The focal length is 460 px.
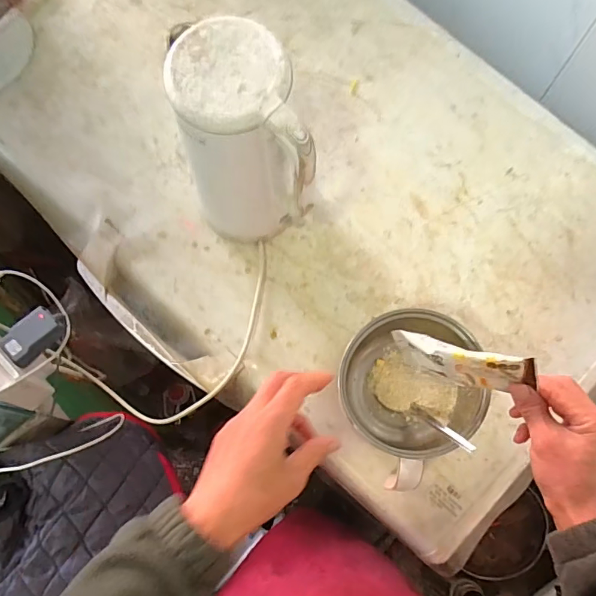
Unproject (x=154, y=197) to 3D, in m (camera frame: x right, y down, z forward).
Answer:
(-0.223, -0.146, 0.762)

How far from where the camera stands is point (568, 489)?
391 mm

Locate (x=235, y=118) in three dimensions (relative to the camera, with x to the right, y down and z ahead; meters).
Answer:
(-0.064, -0.175, 0.518)

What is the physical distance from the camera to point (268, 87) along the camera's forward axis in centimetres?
53.0

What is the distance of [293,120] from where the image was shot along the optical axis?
1.690ft

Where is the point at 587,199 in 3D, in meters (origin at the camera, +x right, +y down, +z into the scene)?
(0.442, -0.139, 0.757)

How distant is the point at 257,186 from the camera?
621 mm

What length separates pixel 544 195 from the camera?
2.503ft

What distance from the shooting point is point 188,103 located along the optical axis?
52.1 cm

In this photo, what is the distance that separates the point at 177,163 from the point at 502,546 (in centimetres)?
90.2

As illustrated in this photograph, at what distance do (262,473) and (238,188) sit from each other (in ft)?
1.309

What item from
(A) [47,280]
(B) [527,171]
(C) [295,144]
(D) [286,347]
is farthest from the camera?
(A) [47,280]

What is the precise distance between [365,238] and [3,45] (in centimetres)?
69.0

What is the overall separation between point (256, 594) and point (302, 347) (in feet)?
1.107

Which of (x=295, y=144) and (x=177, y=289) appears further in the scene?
(x=177, y=289)

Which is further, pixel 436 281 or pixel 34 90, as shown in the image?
pixel 34 90

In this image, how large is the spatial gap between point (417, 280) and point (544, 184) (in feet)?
0.839

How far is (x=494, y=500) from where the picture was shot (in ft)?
1.995

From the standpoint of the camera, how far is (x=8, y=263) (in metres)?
1.118

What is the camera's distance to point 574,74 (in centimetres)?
90.1

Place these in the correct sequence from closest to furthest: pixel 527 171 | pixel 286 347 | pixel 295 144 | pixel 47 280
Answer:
pixel 295 144 → pixel 286 347 → pixel 527 171 → pixel 47 280

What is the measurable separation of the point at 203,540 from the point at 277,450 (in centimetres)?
8.8

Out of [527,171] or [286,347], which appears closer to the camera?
[286,347]
